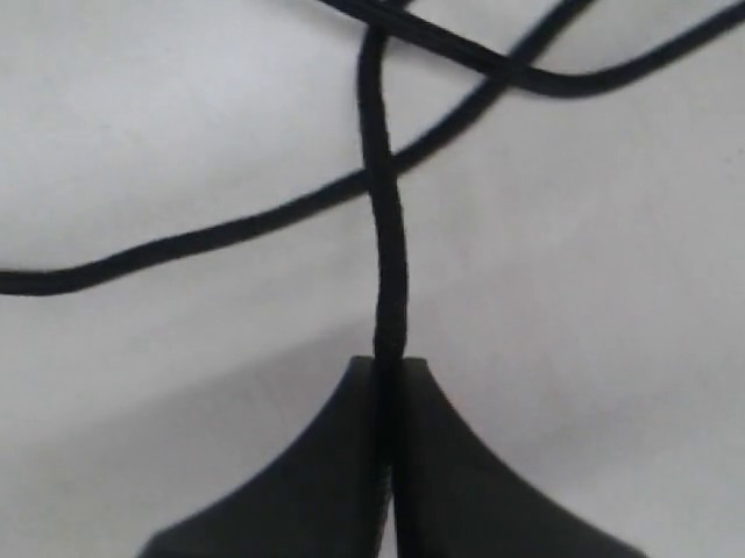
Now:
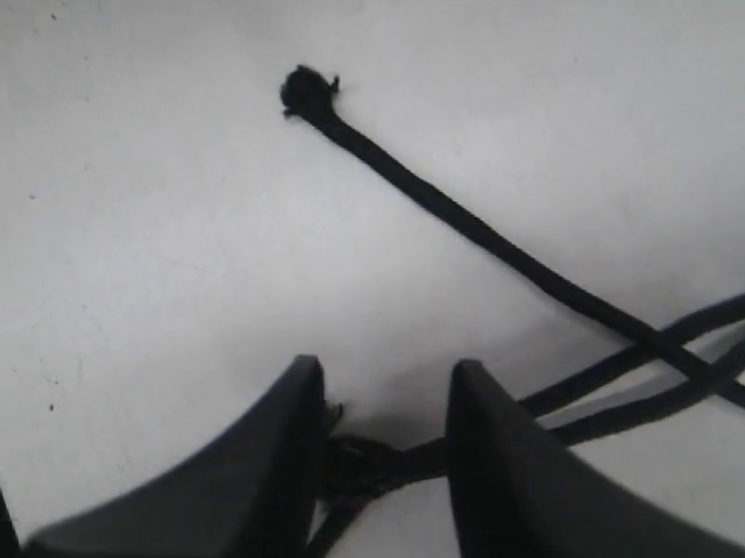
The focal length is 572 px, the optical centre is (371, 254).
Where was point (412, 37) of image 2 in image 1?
out of view
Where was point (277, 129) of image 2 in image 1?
out of view
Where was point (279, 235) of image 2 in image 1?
out of view
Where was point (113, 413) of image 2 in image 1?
out of view
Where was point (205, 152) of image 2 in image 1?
out of view
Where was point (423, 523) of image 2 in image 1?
out of view
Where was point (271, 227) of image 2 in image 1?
out of view
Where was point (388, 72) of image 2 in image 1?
out of view
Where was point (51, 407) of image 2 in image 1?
out of view
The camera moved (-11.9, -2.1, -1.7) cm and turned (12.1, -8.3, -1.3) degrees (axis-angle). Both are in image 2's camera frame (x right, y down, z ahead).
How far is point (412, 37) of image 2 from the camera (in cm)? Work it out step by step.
Match in image 1: out of view, so can't triangulate
Estimated depth ≈ 18.6 cm
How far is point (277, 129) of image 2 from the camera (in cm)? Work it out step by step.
Match in image 1: out of view, so can't triangulate
Estimated depth ≈ 18.5 cm
